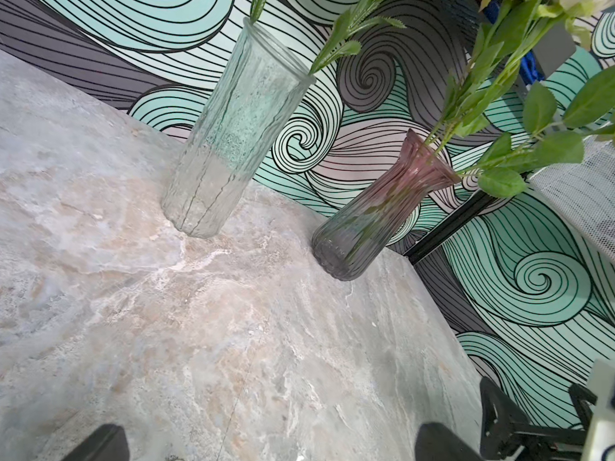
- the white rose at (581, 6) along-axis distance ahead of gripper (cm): 28.0
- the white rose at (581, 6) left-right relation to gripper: right
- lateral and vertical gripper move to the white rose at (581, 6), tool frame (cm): 28.0 to the right and 16.0 up
